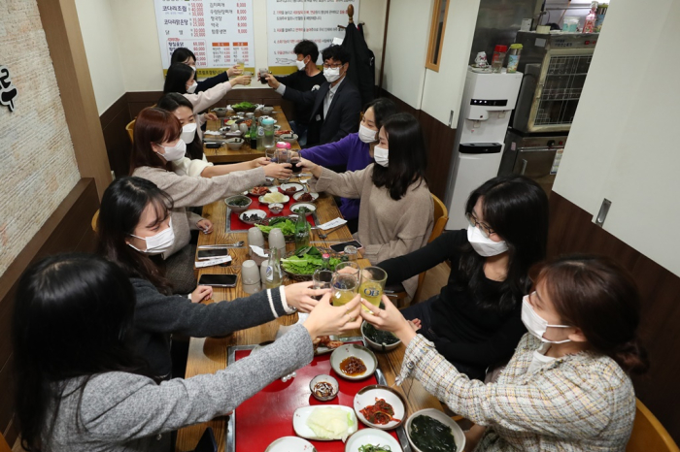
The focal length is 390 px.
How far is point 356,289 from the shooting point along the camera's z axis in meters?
1.42

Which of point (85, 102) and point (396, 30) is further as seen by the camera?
point (396, 30)

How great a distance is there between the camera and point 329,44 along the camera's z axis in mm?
5676

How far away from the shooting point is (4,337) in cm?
172

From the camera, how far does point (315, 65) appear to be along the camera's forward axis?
505 cm

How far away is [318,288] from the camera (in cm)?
149

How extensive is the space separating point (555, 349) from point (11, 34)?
3.09 meters

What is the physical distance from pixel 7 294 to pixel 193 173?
4.37 ft

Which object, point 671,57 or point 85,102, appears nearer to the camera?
point 671,57

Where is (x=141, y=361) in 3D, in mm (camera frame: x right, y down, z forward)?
(-577, 393, 1138)

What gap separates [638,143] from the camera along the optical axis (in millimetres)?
1954

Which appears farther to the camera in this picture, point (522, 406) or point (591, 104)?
point (591, 104)

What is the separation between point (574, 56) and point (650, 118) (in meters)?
2.54

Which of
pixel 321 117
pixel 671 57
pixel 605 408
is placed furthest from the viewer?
pixel 321 117

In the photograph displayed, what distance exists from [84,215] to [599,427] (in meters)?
3.15

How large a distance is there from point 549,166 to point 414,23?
7.54 feet

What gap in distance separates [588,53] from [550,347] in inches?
152

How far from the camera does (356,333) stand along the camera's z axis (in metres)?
1.64

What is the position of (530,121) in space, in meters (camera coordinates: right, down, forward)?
(2.04, -1.12, 4.19)

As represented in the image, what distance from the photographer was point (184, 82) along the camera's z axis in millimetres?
4129

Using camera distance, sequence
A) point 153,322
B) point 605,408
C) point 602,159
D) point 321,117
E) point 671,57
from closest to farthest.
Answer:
point 605,408, point 153,322, point 671,57, point 602,159, point 321,117

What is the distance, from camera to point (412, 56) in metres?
4.75

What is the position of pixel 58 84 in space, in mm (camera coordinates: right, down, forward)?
(-1991, -1001, 2775)
